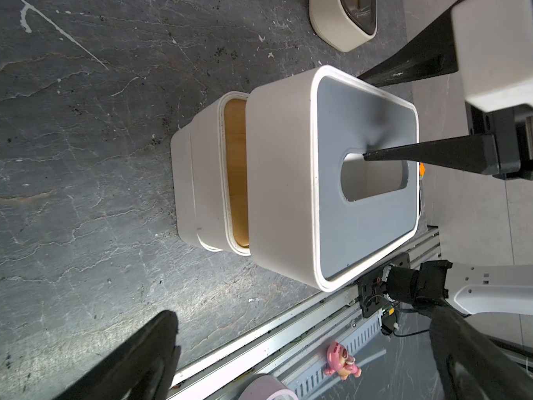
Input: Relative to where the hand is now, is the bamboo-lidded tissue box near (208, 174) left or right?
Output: Left
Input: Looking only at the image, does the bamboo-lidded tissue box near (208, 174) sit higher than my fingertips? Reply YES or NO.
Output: YES
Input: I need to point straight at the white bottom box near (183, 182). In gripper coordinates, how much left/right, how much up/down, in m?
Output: Left 0.120 m / down 0.030 m
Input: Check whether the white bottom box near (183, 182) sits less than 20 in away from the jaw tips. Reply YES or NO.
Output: YES
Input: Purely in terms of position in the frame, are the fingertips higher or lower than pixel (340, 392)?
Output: Higher
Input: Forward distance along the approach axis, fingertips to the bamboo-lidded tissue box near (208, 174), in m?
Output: 0.131 m
